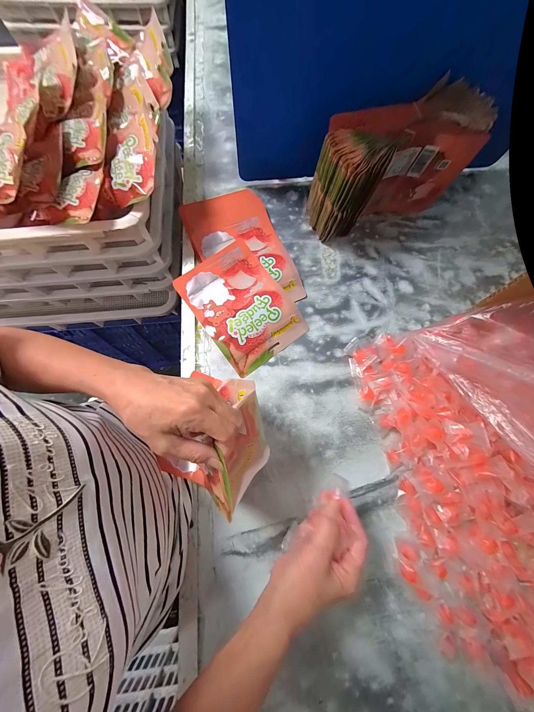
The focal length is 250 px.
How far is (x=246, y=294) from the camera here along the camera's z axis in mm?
448

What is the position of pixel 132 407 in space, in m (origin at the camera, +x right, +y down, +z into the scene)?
(-0.122, 0.047, 0.223)

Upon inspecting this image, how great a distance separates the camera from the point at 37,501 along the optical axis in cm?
18.1

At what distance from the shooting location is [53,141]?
1.433 feet

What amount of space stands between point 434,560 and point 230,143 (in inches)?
35.43

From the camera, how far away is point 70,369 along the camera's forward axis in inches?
9.96

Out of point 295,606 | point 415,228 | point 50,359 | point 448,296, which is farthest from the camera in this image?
point 415,228

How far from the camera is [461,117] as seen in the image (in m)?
0.40

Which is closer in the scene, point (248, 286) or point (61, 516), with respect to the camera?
point (61, 516)

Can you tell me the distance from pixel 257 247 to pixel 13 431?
1.462ft

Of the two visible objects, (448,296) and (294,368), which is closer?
(294,368)

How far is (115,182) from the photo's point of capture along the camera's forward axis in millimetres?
399

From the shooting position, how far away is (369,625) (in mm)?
332

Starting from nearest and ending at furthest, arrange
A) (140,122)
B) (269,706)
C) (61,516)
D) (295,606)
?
(61,516) → (295,606) → (269,706) → (140,122)

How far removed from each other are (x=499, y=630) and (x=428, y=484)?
7.09 inches

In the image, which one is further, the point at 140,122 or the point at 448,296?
the point at 448,296

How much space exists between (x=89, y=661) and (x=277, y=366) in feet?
1.16

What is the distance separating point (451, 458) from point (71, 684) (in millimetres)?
442

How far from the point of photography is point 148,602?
241 mm

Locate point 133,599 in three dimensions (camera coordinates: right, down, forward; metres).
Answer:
(-0.118, 0.215, 0.217)

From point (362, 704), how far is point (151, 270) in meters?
0.75

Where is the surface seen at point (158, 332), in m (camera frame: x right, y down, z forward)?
(-0.336, -0.074, 0.759)

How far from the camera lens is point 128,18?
913 mm
